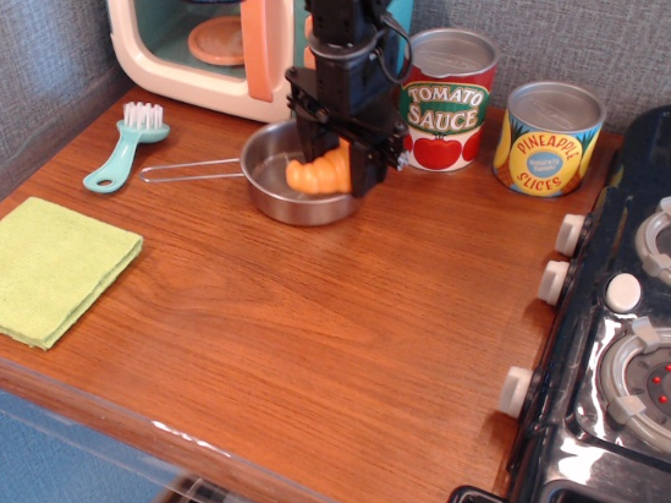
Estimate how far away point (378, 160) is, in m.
0.474
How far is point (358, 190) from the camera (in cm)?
49.9
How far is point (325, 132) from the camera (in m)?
0.514
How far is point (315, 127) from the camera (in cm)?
50.2
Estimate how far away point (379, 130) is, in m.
0.451
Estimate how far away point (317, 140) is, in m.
0.511
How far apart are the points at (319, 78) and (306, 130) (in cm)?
4.7
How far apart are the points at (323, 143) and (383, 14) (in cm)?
11.6
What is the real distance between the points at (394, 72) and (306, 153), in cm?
8.4
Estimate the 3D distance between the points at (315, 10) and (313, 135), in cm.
10.3
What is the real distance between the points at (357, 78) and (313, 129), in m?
0.064
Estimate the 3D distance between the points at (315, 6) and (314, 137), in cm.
10.8
